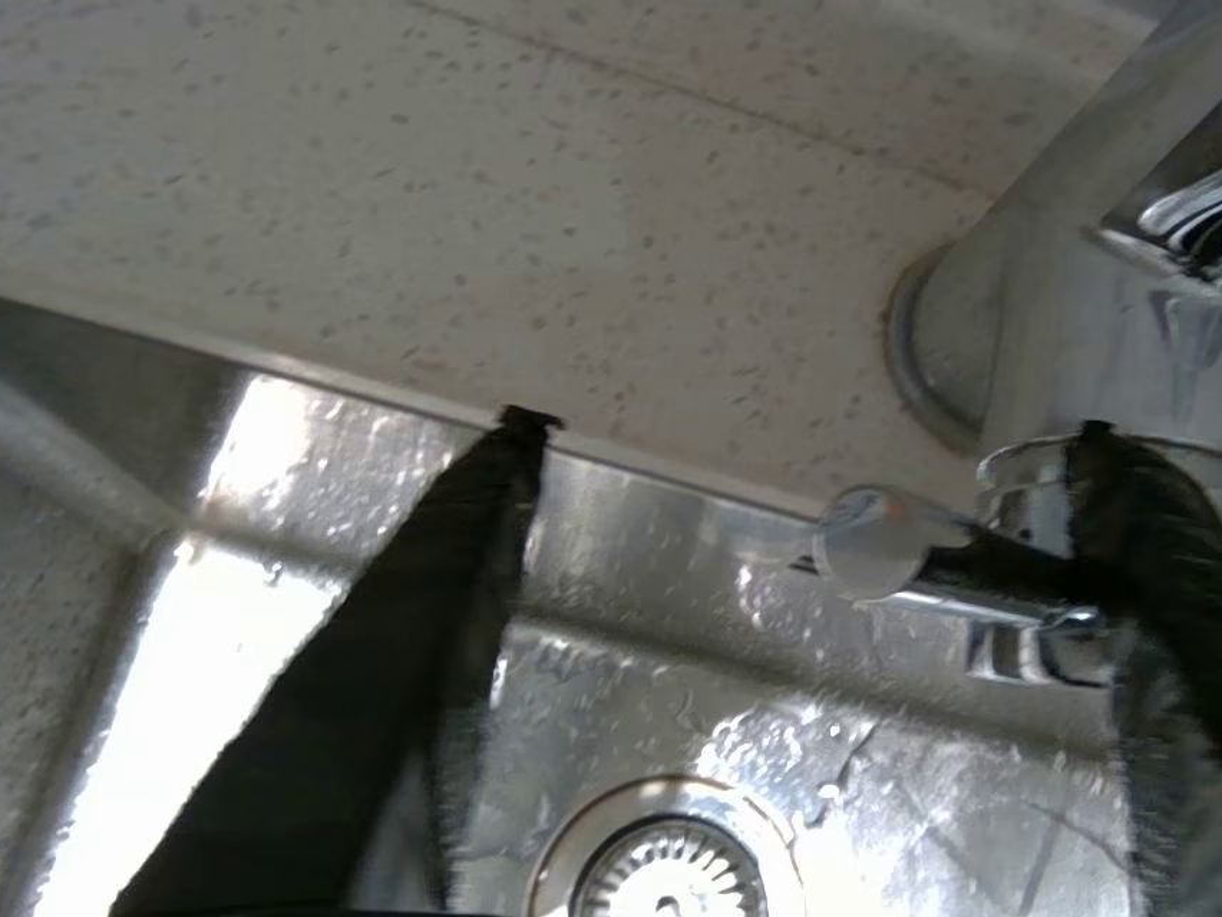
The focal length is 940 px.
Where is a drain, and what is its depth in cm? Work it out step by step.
Position in the image: (670, 913)
Edges: (571, 911), (765, 911)
Apparent span = 765 − 571 = 194 px
Actual span ≈ 7.6 cm
Distance = focal length × actual span / apparent span = 940 × 7.6 / 194 = 36.8 cm
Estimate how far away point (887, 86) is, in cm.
18.8
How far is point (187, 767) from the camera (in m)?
0.336
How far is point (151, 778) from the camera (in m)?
0.332
